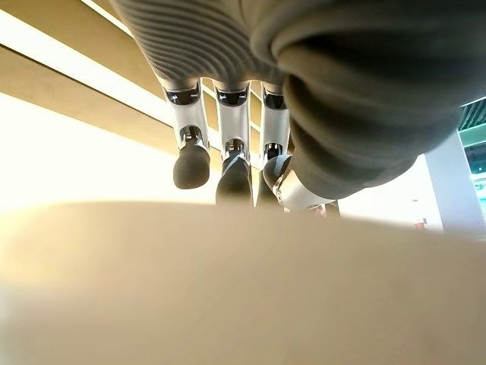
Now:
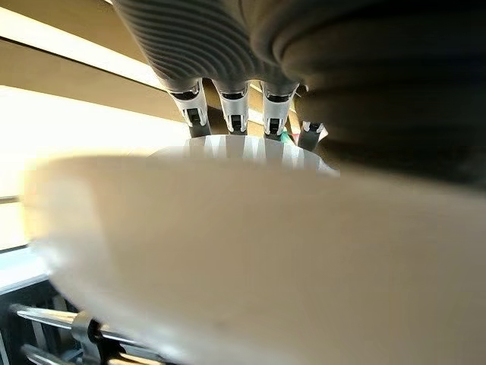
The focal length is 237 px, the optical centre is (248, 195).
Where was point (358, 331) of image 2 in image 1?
out of view
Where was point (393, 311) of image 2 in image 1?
out of view
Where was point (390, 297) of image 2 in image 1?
out of view
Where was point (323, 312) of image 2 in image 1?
out of view
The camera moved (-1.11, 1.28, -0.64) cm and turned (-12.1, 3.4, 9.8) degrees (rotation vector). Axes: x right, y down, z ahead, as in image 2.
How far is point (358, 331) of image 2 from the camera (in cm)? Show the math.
Match in image 1: out of view, so can't triangulate
Depth ≈ 6.2 cm
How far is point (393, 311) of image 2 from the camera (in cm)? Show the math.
Match in image 1: out of view, so can't triangulate
Depth ≈ 6.1 cm
